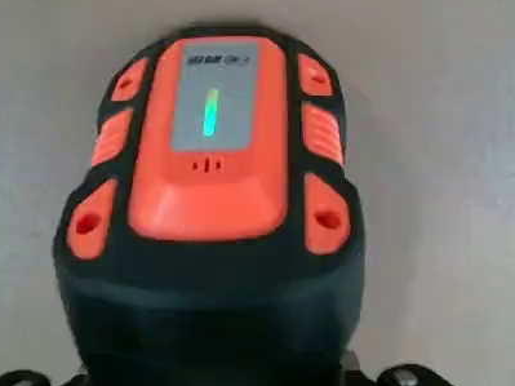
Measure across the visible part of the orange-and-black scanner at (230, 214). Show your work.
Actual size: about 6.5 cm
Edges: (63, 214), (360, 214)
Size in the image = 360 - 63 = 297 px
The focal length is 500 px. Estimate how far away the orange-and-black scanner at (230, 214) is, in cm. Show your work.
Distance = focal length * actual size / size in the image = 500 * 6.5 / 297 = 10.9 cm
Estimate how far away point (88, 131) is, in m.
0.173
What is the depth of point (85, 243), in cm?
10.1
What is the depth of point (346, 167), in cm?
17.4
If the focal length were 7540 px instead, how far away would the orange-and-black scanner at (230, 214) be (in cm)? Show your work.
Distance = focal length * actual size / size in the image = 7540 * 6.5 / 297 = 165.0 cm
